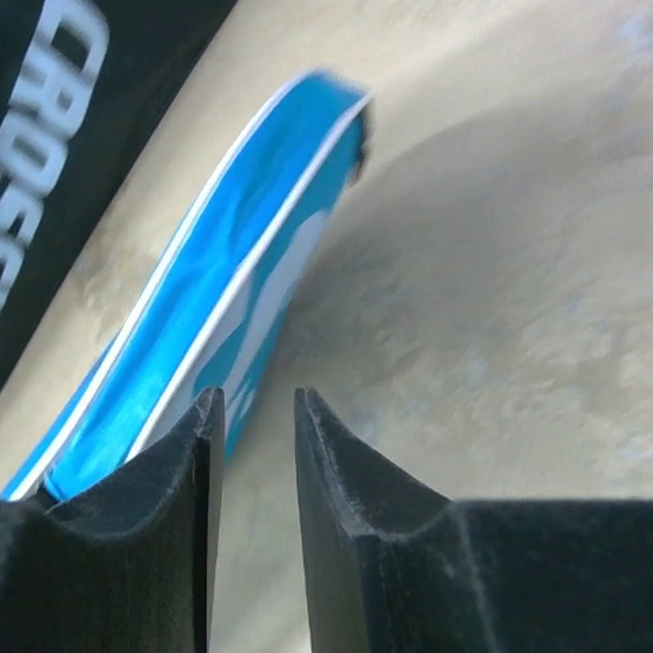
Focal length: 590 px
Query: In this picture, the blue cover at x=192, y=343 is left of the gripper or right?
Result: left
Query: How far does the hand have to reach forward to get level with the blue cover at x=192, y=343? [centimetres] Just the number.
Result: 3.0
